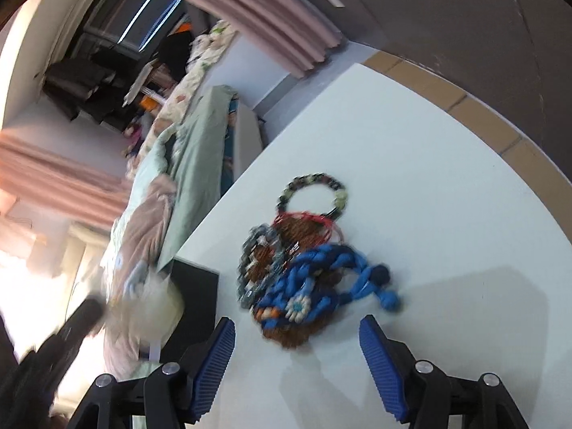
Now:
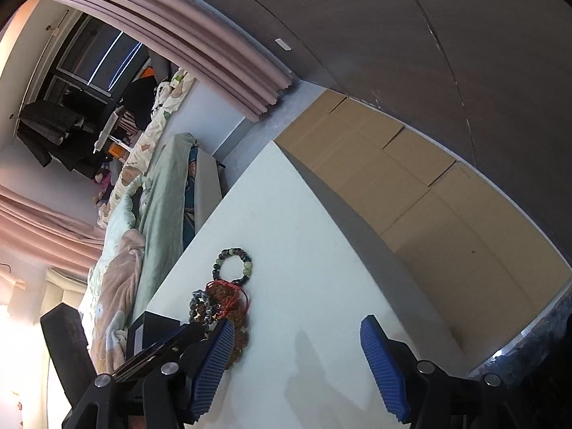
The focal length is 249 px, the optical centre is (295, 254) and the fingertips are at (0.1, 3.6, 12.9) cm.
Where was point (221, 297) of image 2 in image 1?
[301, 236]
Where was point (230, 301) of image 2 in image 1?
[314, 242]
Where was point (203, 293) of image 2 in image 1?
[270, 228]
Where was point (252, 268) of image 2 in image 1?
[346, 198]
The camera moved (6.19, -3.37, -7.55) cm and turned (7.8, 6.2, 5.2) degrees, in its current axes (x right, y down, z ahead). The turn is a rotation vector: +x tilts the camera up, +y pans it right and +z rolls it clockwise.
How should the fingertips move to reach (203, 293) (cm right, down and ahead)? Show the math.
In image 1: (270, 228)
Lens distortion: too large to triangulate
Estimated depth ≈ 25.3 cm
Right of the camera ≈ -9.9 cm
Down from the camera ≈ 4.1 cm
From the fingertips = (right, down, depth) - fingertips = (-9.9, 4.1, 25.3) - (0.1, 3.6, 12.9) = (-10.0, 0.5, 12.4) cm
Between the fingers? no
